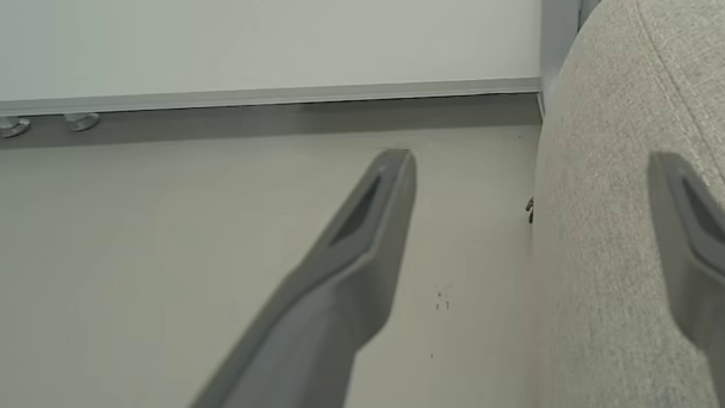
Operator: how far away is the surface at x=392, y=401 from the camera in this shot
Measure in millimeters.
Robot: Maybe 485 mm.
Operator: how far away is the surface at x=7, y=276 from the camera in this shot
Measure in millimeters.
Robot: Maybe 664 mm.
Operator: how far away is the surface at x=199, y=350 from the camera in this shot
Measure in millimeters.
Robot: Maybe 557 mm.
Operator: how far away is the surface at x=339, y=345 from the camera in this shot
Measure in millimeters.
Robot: Maybe 85 mm.
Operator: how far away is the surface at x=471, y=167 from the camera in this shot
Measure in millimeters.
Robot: Maybe 659 mm.
